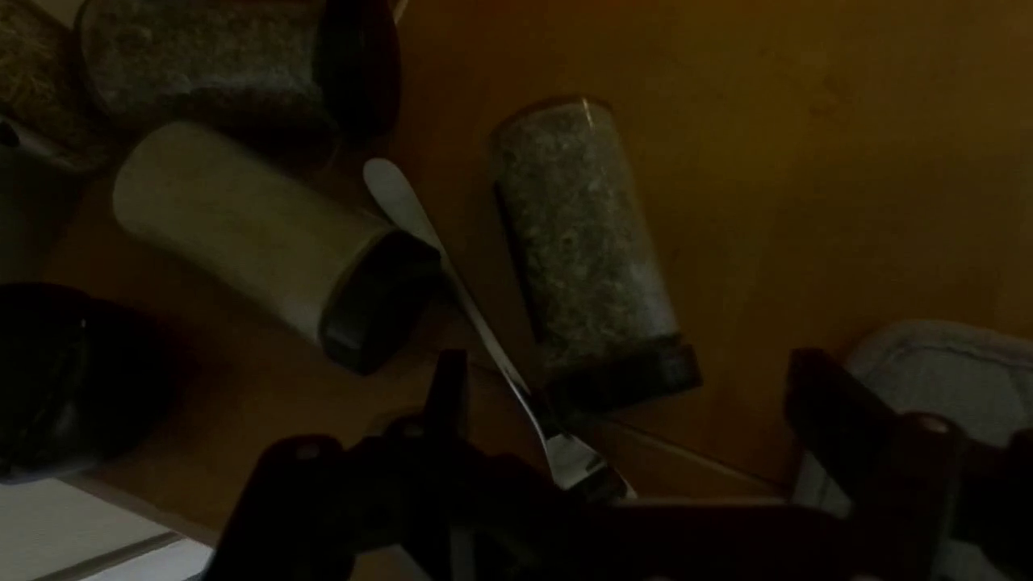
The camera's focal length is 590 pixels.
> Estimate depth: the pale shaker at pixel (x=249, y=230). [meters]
about 0.167 m
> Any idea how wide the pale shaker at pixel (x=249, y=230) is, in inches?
about 1.5 in
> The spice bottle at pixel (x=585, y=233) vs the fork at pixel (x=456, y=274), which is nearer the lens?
the spice bottle
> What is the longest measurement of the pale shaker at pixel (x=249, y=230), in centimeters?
about 9.3 cm
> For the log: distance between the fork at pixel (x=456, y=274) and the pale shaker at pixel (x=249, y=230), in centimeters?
about 6.4 cm
